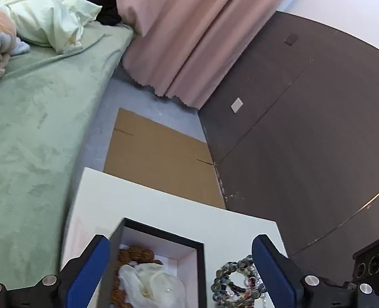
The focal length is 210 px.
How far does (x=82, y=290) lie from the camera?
0.066 metres

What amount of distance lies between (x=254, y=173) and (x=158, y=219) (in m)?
0.863

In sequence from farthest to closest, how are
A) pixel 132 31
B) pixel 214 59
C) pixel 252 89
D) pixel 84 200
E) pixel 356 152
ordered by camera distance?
pixel 214 59, pixel 252 89, pixel 132 31, pixel 356 152, pixel 84 200

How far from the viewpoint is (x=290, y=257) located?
27.73 inches

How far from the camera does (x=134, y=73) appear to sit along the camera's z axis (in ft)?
5.034

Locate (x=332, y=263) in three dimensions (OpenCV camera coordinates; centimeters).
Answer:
(52.2, 36.9, 54.5)

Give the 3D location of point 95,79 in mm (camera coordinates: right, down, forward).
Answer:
(-250, -210, 505)

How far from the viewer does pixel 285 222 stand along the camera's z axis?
803 mm

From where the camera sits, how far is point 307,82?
3.074ft

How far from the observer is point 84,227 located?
22.3 cm

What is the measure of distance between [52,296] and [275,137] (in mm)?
1102

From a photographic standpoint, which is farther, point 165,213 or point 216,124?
point 216,124

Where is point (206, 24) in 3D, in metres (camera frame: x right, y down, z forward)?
(0.124, -0.914, 1.275)

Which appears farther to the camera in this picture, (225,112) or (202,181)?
(225,112)

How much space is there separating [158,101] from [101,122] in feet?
2.137

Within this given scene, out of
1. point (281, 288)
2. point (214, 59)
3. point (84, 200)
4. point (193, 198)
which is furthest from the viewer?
point (214, 59)

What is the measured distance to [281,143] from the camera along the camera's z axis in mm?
977

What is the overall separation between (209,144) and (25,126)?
1337mm

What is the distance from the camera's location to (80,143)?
339 mm

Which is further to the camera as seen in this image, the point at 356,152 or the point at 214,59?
the point at 214,59

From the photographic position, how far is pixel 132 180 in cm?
92.5

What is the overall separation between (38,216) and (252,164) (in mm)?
1052

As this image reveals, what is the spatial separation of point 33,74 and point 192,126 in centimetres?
135.3
